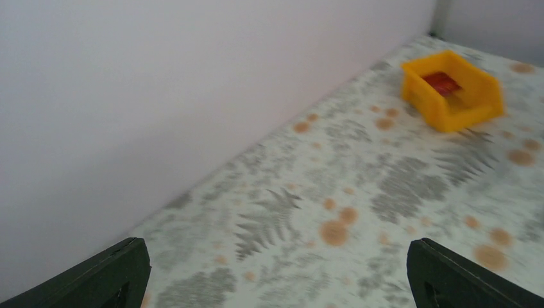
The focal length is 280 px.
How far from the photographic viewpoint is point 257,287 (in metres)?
0.423

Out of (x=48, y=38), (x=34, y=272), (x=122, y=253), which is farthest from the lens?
(x=34, y=272)

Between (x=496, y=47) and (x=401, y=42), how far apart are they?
244mm

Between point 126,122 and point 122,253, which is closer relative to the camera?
point 122,253

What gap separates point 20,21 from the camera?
11.72 inches

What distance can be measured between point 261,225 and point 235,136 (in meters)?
0.194

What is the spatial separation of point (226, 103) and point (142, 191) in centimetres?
22.6

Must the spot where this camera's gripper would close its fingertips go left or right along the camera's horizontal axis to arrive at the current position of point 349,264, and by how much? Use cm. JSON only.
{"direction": "right", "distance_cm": 11.5}

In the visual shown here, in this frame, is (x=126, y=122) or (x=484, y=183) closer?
(x=126, y=122)

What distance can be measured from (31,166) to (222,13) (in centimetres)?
34.7

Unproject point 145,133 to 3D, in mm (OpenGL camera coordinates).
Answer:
(-210, 32, -455)

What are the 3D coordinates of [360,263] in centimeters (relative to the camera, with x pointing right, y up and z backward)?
(13.2, -16.7, -41.9)

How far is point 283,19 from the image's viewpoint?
0.501 meters

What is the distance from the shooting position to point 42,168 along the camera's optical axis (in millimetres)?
385

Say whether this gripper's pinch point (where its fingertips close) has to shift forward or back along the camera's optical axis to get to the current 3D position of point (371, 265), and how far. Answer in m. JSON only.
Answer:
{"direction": "forward", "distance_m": 0.319}

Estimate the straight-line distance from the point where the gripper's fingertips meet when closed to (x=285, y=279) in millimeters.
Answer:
365

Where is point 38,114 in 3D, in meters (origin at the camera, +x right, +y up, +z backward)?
(-0.299, 0.049, -0.350)

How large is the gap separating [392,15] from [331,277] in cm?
63.6

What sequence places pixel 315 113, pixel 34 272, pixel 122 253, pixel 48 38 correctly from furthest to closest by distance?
pixel 315 113
pixel 34 272
pixel 48 38
pixel 122 253

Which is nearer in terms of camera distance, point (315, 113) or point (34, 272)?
point (34, 272)

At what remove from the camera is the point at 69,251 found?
0.480 m

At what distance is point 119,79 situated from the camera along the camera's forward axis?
1.267 feet

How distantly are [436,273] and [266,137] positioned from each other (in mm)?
564

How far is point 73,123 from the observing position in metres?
0.380

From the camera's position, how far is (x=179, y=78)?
0.440 meters

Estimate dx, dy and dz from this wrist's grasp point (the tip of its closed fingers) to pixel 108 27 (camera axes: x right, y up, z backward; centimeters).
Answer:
(-20.9, 19.3, -25.0)

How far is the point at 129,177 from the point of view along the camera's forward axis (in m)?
0.479
